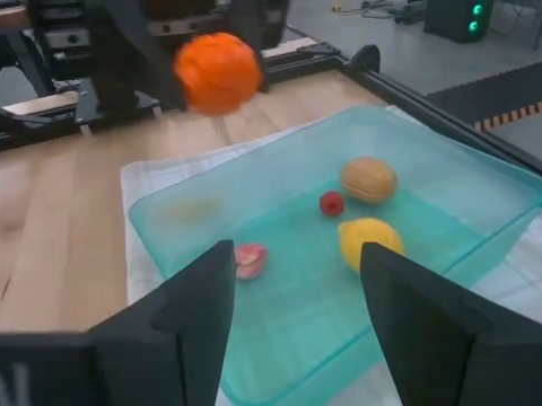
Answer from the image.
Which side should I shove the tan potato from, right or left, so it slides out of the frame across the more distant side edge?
right

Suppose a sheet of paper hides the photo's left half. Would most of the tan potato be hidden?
no

